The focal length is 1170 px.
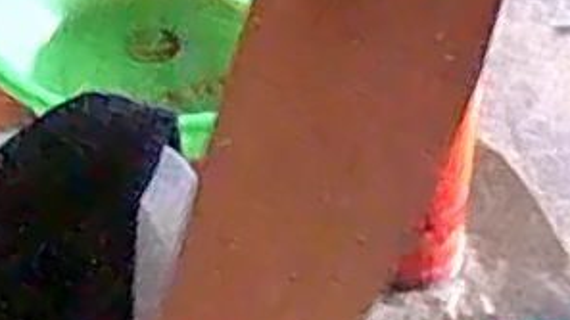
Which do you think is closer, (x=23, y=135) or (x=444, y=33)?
(x=444, y=33)

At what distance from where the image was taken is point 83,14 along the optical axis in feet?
3.476

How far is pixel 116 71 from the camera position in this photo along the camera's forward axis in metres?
1.054

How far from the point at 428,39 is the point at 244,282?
4.28 inches

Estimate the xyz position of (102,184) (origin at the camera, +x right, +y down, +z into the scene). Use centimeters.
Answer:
(-9.1, 1.2, 58.1)

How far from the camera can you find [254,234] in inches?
16.42

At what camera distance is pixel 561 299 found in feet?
4.824

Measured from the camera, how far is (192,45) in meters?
1.071

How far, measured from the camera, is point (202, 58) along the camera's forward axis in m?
1.070

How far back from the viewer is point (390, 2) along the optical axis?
1.345ft

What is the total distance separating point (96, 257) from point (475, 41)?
240 mm

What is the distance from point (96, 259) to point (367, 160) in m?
0.207

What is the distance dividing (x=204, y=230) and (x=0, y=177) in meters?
0.187

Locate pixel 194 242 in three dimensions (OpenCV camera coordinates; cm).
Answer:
(-3.2, 2.9, 41.9)

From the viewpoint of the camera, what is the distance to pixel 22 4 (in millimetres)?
1046

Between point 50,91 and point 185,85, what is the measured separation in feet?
0.396

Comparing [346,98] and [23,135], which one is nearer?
[346,98]

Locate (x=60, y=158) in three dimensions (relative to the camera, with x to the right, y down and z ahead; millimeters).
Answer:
(-111, -1, 578)

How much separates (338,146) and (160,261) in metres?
0.183

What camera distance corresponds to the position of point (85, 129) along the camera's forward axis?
1.914ft
